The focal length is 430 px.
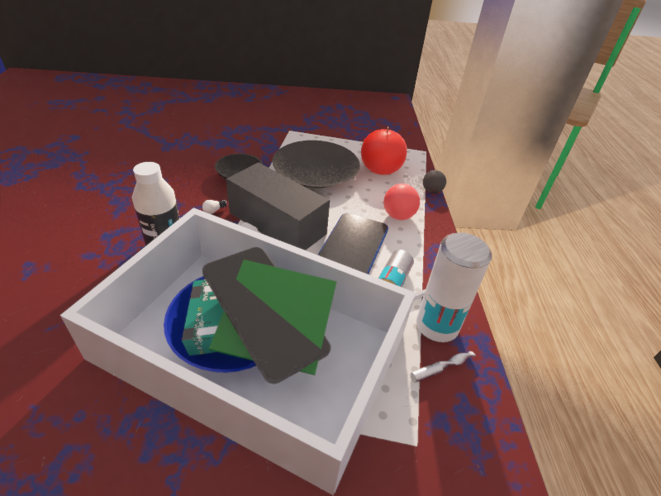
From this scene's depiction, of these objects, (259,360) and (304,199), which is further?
(304,199)

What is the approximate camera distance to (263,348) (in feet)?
1.366

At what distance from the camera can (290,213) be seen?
58.0 cm

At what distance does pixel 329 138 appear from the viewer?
2.867 ft

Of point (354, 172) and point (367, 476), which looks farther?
point (354, 172)

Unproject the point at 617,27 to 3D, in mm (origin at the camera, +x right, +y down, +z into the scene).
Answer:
(1248, -957, 1880)

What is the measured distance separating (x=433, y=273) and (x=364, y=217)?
0.738 ft

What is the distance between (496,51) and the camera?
4.765 ft

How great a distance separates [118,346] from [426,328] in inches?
12.95

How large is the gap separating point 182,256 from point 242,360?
0.167 meters

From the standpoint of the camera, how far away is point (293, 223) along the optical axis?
1.904 feet

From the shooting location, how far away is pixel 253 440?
15.45 inches

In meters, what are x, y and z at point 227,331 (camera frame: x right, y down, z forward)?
(-0.102, 0.083, 0.429)

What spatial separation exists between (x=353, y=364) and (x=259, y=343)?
4.77 inches

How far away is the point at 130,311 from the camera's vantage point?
49.9cm

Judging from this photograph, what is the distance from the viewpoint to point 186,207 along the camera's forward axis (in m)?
0.676

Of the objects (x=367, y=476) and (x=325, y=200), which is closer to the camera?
(x=367, y=476)
